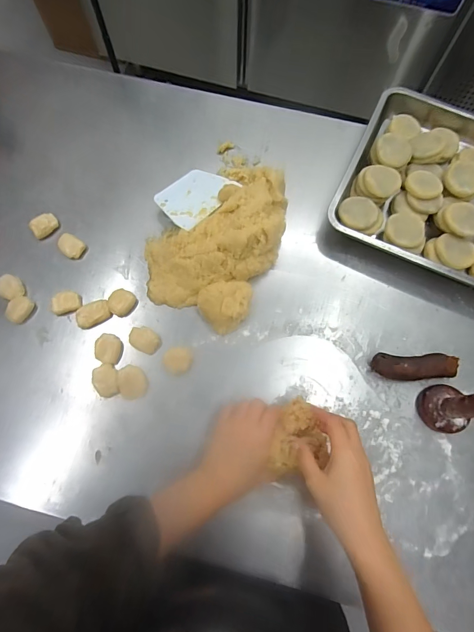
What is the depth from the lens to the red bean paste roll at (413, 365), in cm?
51.8
